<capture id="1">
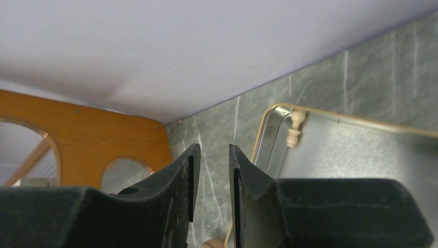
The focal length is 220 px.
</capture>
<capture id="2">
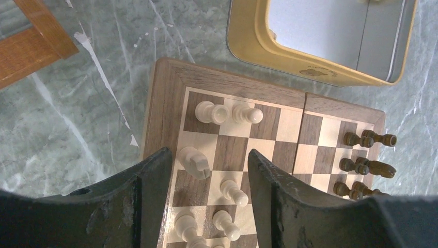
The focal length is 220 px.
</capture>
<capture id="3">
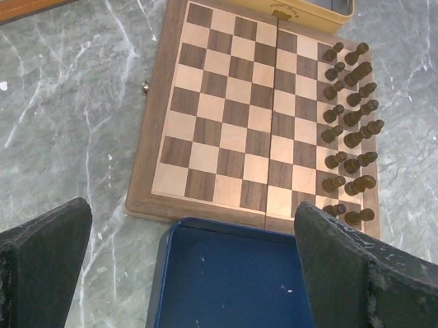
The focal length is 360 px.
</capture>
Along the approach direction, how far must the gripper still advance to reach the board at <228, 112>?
~220 mm
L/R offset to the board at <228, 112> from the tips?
30 mm to the right
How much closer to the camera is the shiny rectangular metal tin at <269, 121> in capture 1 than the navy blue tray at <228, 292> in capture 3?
84 mm
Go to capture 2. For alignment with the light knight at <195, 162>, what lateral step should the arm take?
10 mm to the left
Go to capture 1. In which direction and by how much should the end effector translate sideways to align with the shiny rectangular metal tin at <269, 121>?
63 mm to the right
